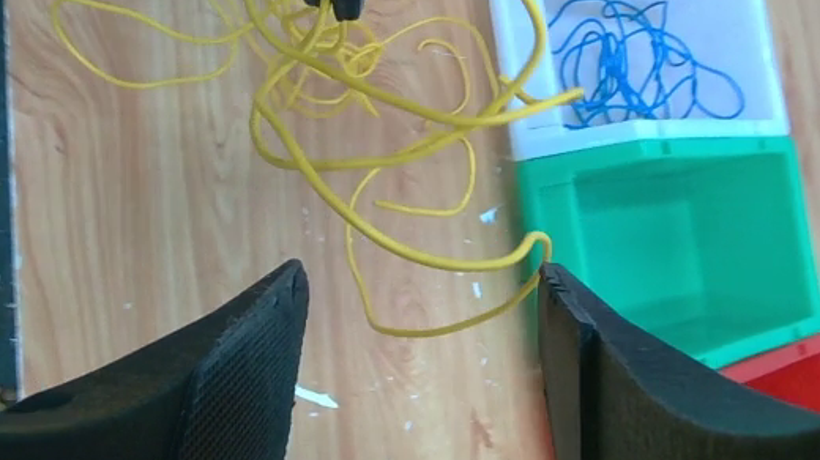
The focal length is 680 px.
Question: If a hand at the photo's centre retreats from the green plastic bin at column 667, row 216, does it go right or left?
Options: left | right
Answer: left

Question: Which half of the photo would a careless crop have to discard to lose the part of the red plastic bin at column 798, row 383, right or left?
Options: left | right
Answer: right

